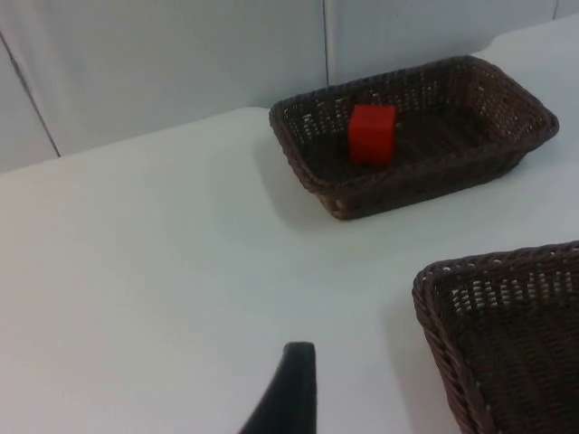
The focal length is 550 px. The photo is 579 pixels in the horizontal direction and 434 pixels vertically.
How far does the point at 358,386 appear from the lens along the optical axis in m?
0.478

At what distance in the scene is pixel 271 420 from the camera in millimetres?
83

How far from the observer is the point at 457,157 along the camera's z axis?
1.897 ft

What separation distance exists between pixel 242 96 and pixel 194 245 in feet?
0.908

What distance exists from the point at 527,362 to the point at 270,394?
0.438 metres

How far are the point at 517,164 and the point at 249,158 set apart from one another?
32.4cm

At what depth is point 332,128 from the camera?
0.706m

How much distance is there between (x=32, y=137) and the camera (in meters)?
0.728

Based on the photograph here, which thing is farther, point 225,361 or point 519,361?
point 225,361

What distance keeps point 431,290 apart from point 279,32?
17.67 inches

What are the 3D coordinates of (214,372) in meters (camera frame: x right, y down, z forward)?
(-0.070, 0.131, 0.500)

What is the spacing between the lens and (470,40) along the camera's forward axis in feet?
2.881

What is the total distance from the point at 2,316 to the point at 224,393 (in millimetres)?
257

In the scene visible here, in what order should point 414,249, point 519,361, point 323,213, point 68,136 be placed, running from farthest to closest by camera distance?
point 68,136 → point 323,213 → point 414,249 → point 519,361

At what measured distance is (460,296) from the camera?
1.612 feet

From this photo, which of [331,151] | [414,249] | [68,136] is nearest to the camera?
[414,249]

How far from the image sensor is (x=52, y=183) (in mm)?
720

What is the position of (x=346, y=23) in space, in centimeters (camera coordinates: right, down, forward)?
(7.5, -28.5, 77.9)

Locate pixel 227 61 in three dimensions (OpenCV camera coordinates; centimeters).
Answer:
(-8.9, -22.4, 75.4)

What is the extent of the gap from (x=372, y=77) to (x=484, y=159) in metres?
0.194

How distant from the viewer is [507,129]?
0.662 metres

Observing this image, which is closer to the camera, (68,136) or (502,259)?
(502,259)

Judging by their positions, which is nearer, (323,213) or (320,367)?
(320,367)
